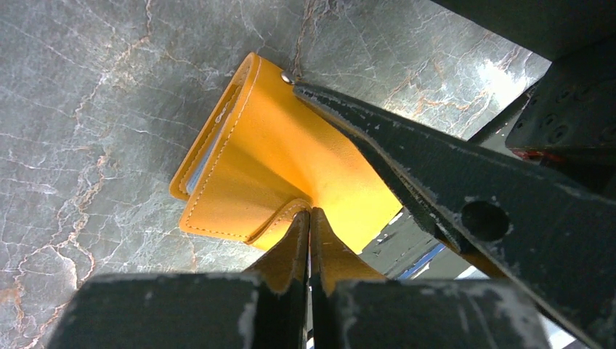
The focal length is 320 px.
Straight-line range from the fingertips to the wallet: three centimetres.
